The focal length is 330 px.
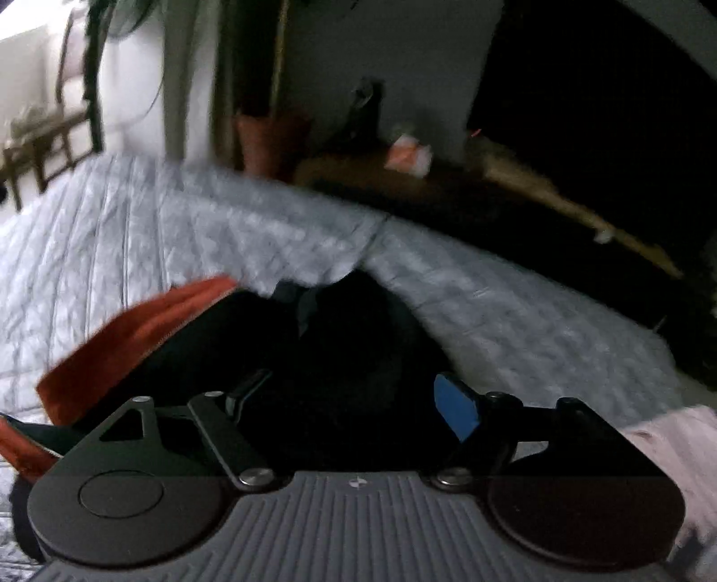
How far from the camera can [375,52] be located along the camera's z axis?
2.896 ft

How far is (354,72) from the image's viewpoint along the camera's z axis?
949mm

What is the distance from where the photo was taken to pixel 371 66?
36.30 inches

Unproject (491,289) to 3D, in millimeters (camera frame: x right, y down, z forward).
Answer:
(158, -17, 377)

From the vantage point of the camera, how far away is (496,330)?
330 millimetres

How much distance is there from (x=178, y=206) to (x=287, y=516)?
0.437 meters

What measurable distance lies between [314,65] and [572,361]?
3.870 ft

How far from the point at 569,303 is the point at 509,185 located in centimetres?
42.4

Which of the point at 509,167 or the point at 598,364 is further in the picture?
the point at 509,167

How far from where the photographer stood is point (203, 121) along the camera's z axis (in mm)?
858

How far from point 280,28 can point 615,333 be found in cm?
129.4

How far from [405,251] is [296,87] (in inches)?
39.33

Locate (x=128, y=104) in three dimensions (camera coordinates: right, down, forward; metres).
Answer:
(-0.774, -0.669, 0.766)

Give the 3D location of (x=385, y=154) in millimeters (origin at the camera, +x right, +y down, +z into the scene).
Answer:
(81, -467, 965)

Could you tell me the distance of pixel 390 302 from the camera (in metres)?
0.269

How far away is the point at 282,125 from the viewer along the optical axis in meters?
0.790

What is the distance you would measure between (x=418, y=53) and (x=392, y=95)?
0.183 metres

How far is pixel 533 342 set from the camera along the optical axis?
327mm

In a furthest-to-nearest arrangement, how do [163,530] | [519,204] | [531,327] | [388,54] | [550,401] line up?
1. [388,54]
2. [519,204]
3. [531,327]
4. [550,401]
5. [163,530]

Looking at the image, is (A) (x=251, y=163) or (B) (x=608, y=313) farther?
(A) (x=251, y=163)

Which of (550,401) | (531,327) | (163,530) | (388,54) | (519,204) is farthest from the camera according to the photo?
(388,54)

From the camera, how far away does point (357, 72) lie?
0.946 m

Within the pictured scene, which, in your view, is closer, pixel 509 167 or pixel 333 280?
pixel 333 280
